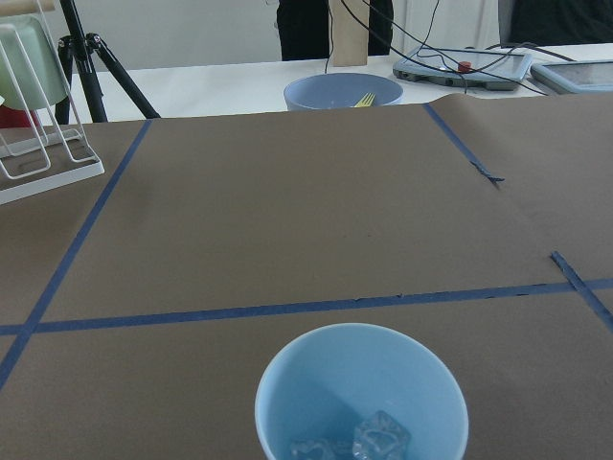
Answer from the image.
The range from the camera to the point at column 394, row 74 is one thousand ninety millimetres.
From where the picture was taken, the point at column 332, row 312 is about three hundred seventeen millimetres away.
In the comparison between the point at column 397, row 74 and the point at column 8, row 444, the closer to the camera is the point at column 8, row 444.
The camera is separated from the point at column 231, row 250 by three hundred eighty-one millimetres.
From where the picture was taken, the point at column 576, row 206 is about four hundred seventeen millimetres away.
